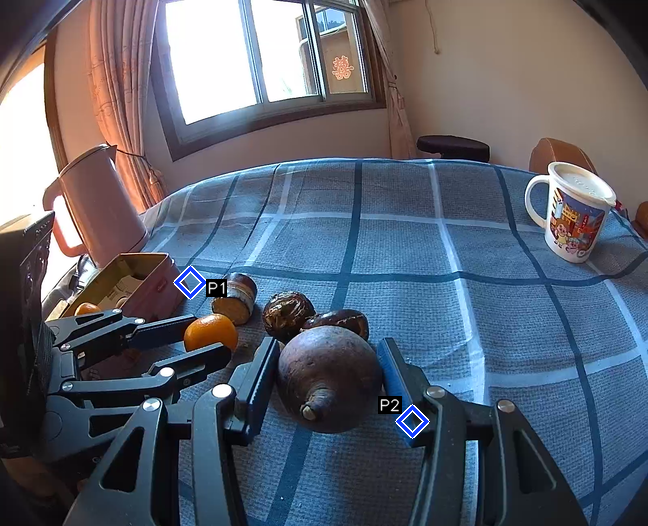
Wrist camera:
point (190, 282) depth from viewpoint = 25.6 centimetres
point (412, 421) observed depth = 6.5 centimetres
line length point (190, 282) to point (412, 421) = 26.8 centimetres
